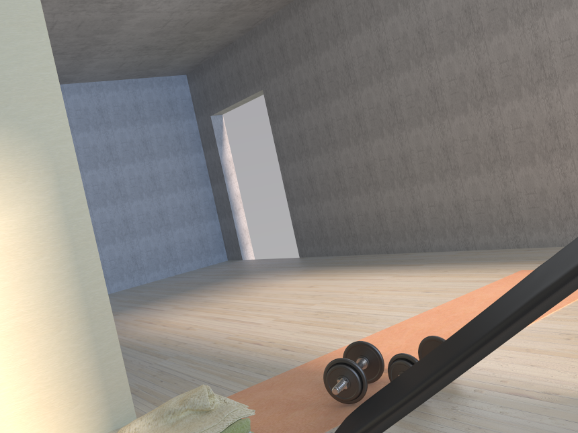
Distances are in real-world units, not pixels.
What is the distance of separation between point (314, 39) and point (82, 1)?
2267 mm

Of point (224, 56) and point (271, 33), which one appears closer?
point (271, 33)

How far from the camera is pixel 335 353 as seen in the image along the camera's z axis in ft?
9.58

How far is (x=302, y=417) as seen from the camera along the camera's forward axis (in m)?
2.21

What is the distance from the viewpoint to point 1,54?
2.42 metres

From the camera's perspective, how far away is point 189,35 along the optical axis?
6.70 metres

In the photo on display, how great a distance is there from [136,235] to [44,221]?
18.6 feet

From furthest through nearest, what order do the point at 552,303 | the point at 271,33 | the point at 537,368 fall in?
the point at 271,33 → the point at 537,368 → the point at 552,303

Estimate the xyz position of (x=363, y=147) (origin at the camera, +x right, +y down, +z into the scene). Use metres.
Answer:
(0.73, -0.68, 5.83)

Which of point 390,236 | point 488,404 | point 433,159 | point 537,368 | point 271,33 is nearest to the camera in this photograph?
point 488,404

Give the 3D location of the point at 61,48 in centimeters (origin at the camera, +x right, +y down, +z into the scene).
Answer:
(-237, -175, 622)

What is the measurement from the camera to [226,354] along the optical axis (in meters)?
3.37

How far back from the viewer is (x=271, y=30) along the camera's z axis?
669 centimetres

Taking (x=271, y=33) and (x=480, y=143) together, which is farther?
(x=271, y=33)

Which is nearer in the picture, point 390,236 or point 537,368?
point 537,368

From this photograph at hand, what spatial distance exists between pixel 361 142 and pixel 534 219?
1.95 metres

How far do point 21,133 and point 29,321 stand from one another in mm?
761

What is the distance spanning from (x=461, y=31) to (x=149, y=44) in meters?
3.65

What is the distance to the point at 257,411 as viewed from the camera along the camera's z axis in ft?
7.79

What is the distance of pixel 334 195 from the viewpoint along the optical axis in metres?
6.36

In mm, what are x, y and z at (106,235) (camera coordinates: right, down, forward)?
(-2377, 252, 7831)

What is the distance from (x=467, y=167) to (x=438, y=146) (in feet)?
1.10

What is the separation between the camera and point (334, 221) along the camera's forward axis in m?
6.46
